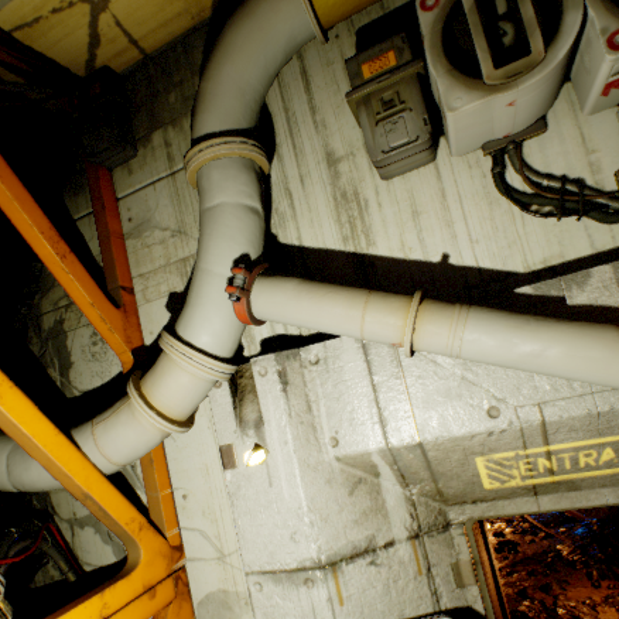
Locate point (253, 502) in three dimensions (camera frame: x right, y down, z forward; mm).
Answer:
(-424, 1464, 3255)

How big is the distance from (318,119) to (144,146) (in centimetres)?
177

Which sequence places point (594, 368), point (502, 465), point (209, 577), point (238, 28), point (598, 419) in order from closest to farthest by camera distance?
point (594, 368) < point (598, 419) < point (502, 465) < point (238, 28) < point (209, 577)

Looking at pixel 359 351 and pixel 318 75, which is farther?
pixel 318 75

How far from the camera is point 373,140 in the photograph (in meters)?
3.31

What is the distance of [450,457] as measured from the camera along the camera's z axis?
3.09 metres

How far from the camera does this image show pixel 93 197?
444 centimetres

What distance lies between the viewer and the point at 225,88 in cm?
346

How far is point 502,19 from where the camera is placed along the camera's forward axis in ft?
9.73

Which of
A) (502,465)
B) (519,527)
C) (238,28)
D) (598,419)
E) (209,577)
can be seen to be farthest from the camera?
(519,527)

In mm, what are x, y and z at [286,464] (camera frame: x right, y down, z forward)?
(-174, 1144, 3202)

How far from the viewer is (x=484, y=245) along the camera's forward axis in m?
3.34

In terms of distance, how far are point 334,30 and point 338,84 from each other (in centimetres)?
44

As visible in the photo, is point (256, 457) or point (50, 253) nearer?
point (256, 457)

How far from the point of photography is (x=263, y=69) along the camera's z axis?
3.55m

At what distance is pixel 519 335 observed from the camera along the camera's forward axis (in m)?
2.62

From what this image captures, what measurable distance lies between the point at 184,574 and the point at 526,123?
4461mm

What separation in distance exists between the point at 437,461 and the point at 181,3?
14.0 ft

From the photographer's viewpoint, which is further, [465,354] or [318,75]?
[318,75]

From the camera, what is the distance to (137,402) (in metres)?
3.20

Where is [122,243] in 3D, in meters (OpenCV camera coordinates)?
(-1.83, -0.62, 4.44)

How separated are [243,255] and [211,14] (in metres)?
2.44

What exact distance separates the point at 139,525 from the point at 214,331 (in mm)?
1775
